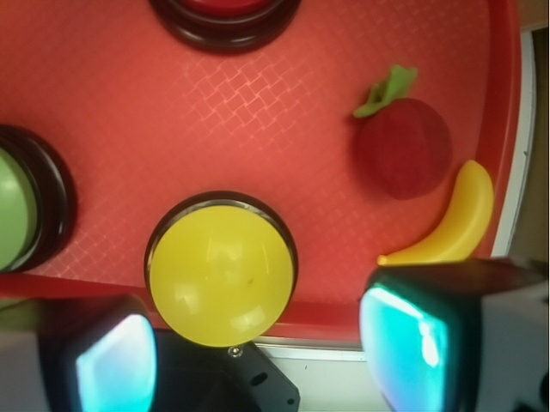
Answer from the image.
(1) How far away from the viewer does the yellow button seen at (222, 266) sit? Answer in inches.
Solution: 5 inches
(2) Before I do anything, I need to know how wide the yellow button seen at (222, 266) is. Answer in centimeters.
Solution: 7 centimeters
